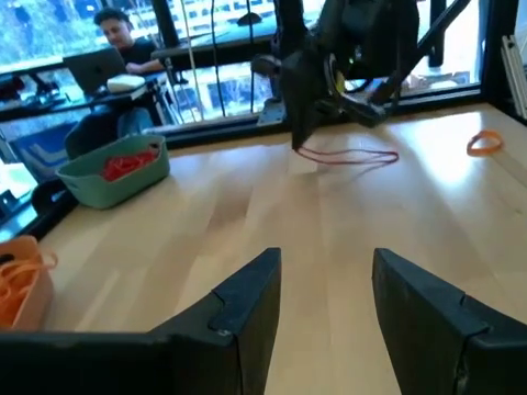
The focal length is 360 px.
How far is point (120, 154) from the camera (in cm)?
59.6
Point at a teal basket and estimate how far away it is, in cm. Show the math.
Pixel: (100, 193)
Edges: (71, 192), (166, 150)
Span in the image = sqrt((166 - 71)**2 + (192 - 150)**2) = 104 px
Physical span ~ 14.7 cm
Depth = focal length * physical span / span in the image = 360 * 14.7 / 104 = 50.9 cm
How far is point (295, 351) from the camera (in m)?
0.261
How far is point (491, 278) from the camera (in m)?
0.291
